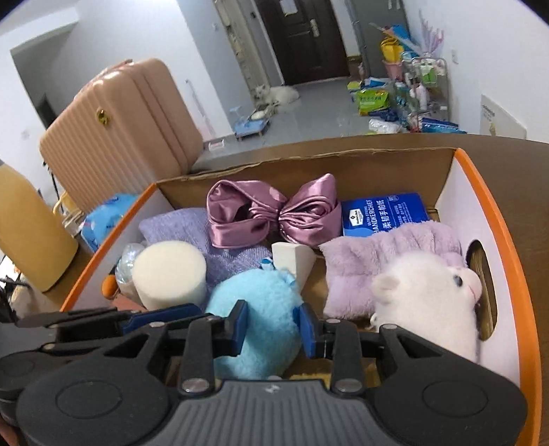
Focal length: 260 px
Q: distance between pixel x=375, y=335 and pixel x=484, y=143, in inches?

roughly 14.3 inches

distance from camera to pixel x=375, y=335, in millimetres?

About 89 millimetres.

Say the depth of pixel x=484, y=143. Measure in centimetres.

About 27.4 centimetres from the camera.

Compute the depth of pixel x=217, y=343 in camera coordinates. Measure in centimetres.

Pixel x=217, y=343 sits about 9.3 centimetres away.

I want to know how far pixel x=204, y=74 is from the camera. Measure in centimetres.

217.8 centimetres, roughly.

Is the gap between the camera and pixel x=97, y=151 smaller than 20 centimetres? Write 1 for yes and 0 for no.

0

